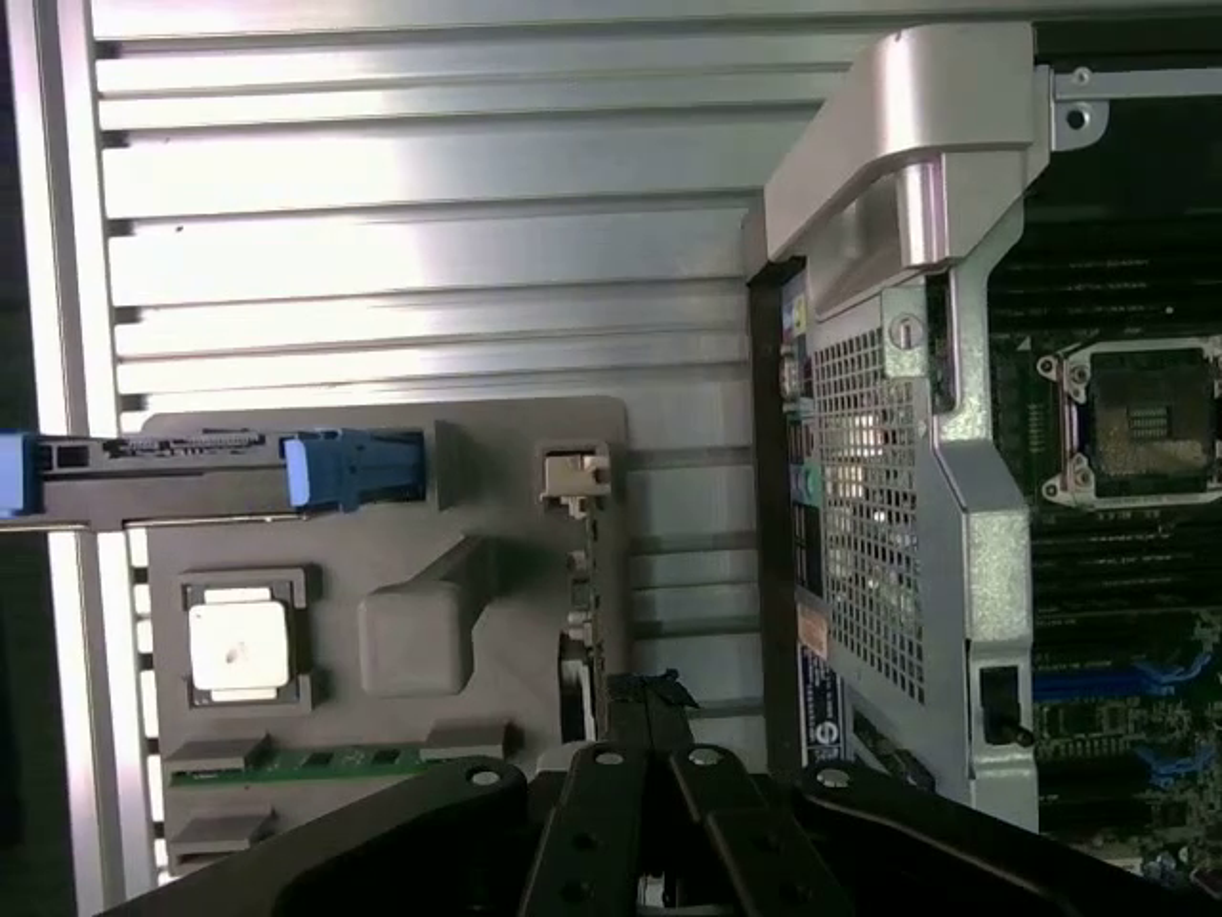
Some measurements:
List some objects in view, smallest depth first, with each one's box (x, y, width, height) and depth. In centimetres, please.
1. small metal bracket: [1052, 101, 57, 52]; 18.5 cm
2. silver computer case: [745, 23, 311, 804]; 19.6 cm
3. small metal bracket: [878, 283, 52, 97]; 19.7 cm
4. small metal bracket: [540, 451, 71, 69]; 22.4 cm
5. green RAM module: [170, 747, 258, 40]; 32.5 cm
6. computer motherboard: [989, 216, 233, 669]; 33.5 cm

